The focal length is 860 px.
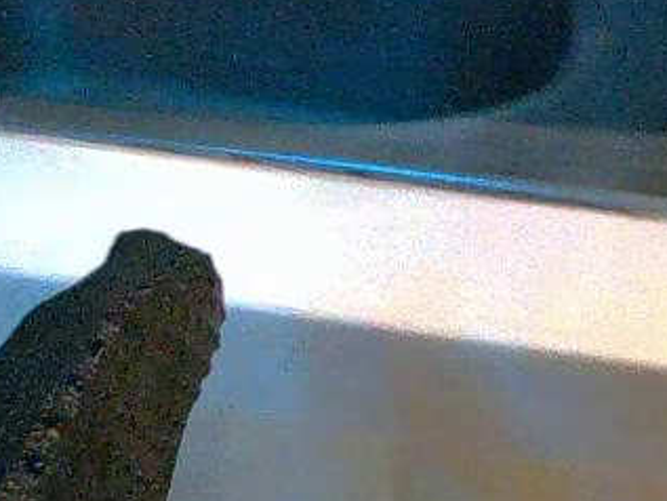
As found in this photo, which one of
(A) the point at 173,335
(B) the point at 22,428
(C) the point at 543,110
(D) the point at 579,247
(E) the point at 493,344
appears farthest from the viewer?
(C) the point at 543,110

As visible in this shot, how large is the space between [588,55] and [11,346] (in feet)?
1.01

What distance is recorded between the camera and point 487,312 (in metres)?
0.19

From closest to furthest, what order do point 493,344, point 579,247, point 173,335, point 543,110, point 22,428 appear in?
point 22,428
point 173,335
point 493,344
point 579,247
point 543,110

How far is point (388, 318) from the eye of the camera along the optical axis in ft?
0.62

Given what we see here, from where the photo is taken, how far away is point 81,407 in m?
0.07

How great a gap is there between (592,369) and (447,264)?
0.144 ft

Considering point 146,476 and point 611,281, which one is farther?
point 611,281

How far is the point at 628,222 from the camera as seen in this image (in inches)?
8.76

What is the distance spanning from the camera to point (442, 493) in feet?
0.71

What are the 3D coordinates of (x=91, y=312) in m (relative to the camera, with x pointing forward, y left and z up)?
(0.080, 0.022, -0.006)

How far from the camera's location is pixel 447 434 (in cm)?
20.2

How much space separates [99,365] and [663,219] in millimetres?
187

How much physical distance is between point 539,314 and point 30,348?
5.30 inches

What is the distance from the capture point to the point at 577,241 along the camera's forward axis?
0.704ft

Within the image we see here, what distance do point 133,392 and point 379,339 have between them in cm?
11.3

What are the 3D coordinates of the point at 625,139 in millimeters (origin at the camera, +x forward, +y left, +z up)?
(263, -93, 35)

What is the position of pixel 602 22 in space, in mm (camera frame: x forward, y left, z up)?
(381, -125, 107)

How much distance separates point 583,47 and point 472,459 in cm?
21.2

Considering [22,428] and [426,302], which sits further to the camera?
[426,302]

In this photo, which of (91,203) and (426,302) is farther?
(91,203)

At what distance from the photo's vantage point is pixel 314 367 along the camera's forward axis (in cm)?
19.8

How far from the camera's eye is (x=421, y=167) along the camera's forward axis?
0.792 ft
